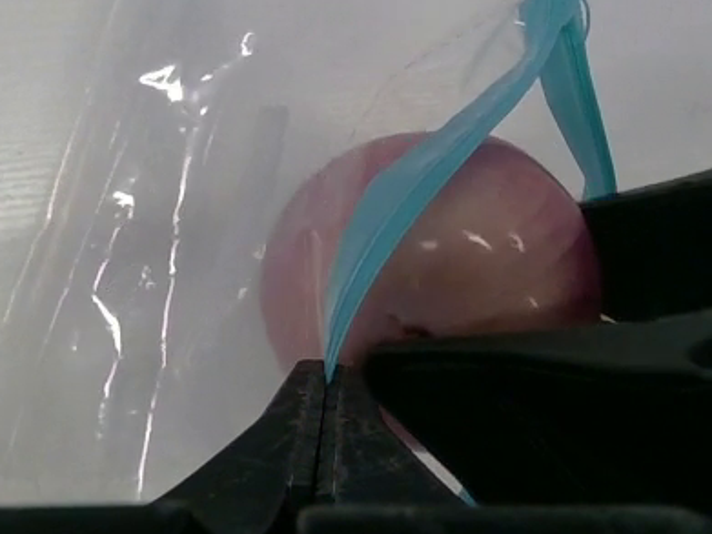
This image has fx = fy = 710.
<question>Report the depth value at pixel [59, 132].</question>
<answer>0.262 m.</answer>
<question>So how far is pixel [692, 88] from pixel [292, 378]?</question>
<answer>0.289 m.</answer>
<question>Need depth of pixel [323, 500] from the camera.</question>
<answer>0.078 m.</answer>
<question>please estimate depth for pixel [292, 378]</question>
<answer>0.132 m.</answer>
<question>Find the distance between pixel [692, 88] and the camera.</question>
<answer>0.339 m.</answer>
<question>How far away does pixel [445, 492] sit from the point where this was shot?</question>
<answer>0.079 m.</answer>
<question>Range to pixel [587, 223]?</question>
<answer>0.176 m.</answer>
